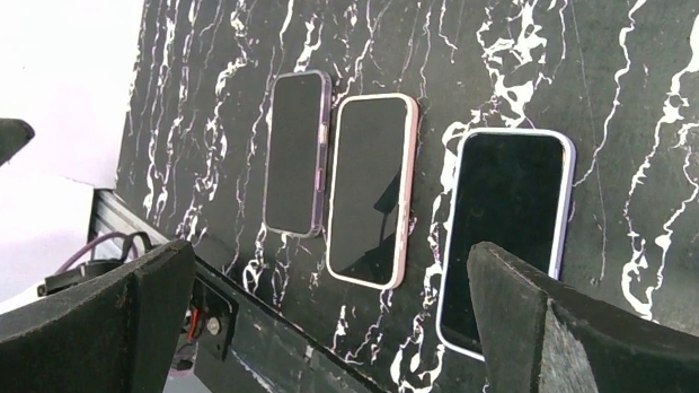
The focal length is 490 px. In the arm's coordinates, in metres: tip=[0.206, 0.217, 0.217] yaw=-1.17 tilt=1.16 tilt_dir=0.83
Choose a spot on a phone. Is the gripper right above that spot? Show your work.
Phone: pixel (375, 137)
Spot straight below the gripper: (567, 247)
Offset right in the picture ≈ -0.140 m
Offset up in the picture ≈ 0.088 m
Picture right, in the arm's axes = (cos(yaw), sin(yaw)) = (cos(-1.17), sin(-1.17)) = (0.390, -0.921)
Picture up, in the arm's axes = (-sin(yaw), cos(yaw)) = (0.921, 0.390)
Move = offset right · picture right + offset up · picture up = -0.140 · (0.390, -0.921) + 0.088 · (0.921, 0.390) = (0.026, 0.163) m
New position = tip + move = (0.206, 0.217) + (0.026, 0.163) = (0.232, 0.380) m
Distance to move = √(0.026² + 0.163²) = 0.165 m
Lined up (within 0.02 m)? 0.165 ≥ 0.02, so no
